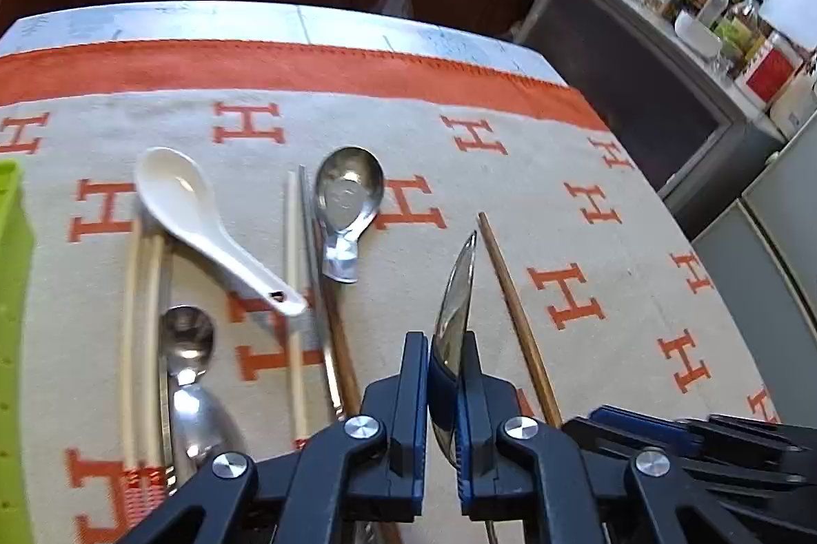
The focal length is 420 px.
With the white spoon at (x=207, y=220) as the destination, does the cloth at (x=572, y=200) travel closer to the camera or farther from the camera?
closer
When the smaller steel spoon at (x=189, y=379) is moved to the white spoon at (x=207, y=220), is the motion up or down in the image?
up
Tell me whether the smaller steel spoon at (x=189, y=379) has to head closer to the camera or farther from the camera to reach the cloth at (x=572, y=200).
farther
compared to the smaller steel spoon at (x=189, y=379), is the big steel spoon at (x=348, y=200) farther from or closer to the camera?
farther
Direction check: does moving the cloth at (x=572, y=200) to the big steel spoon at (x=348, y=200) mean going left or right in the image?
left
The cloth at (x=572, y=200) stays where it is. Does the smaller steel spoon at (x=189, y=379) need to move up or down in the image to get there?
up
